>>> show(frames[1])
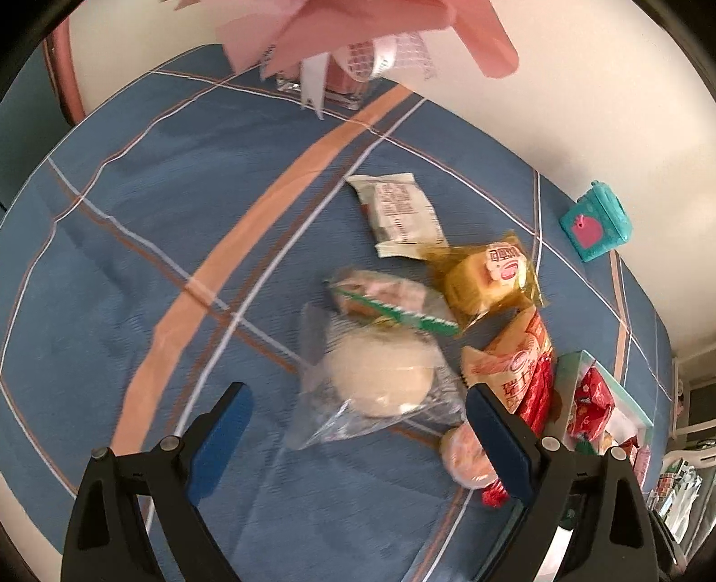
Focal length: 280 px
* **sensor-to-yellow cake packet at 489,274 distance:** 0.17 m
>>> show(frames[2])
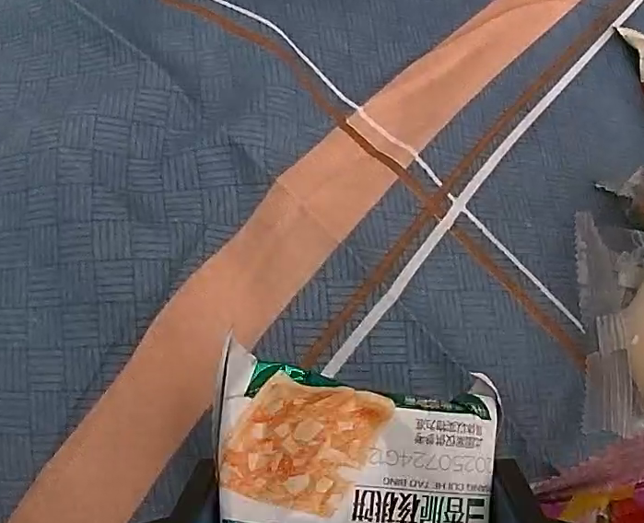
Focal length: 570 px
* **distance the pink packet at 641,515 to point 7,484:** 0.15 m
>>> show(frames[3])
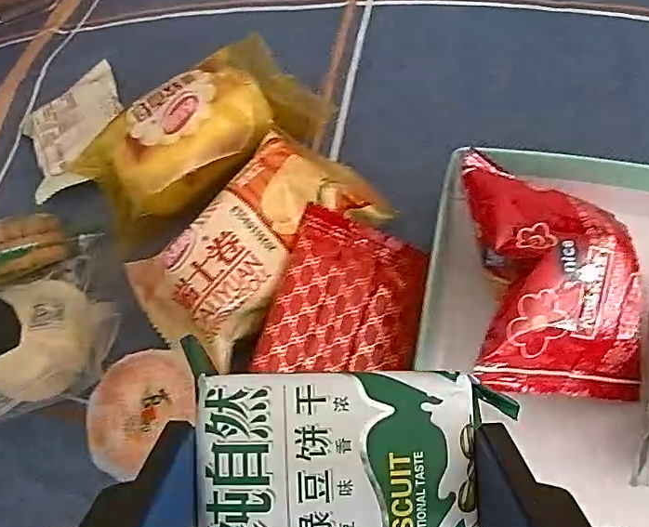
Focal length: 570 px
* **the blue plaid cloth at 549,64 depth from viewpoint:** 0.24 m
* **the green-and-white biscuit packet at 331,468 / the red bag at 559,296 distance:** 0.09 m
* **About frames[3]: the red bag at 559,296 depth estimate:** 0.15 m
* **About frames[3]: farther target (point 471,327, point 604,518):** point 471,327
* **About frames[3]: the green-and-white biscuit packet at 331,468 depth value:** 0.10 m
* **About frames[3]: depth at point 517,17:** 0.26 m
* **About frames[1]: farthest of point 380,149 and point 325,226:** point 380,149
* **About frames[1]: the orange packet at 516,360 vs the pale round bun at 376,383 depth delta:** 0.03 m
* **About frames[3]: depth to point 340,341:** 0.19 m
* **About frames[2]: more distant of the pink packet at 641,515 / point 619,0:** point 619,0
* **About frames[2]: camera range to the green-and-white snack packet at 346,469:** 0.10 m
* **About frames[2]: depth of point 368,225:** 0.16 m
